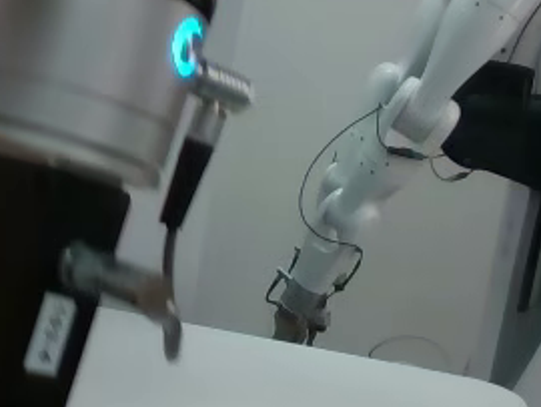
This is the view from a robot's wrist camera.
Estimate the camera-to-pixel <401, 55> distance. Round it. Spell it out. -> seven feet
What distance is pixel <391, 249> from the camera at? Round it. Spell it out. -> eight feet
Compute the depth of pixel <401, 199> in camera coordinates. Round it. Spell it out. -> eight feet
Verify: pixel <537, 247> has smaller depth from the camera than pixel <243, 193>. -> yes
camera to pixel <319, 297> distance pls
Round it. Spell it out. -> seven feet
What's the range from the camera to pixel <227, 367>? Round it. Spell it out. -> two feet
